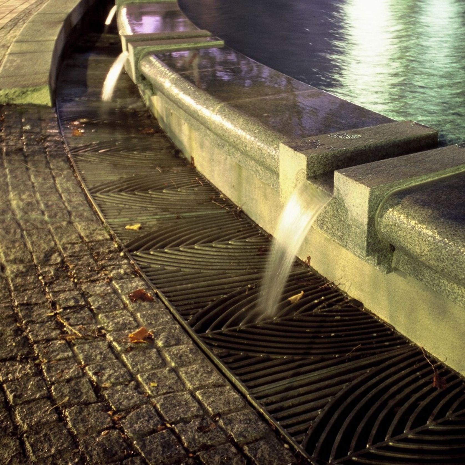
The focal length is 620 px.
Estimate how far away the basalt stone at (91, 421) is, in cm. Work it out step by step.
Edges: (68, 424), (110, 417)
Actual size ≈ 19.4 cm
Size in the image = √((110 − 68)² + (424 − 417)²) = 43 px
Depth = focal length × actual size / size in the image = 620 × 19.4 / 43 = 279.7 cm
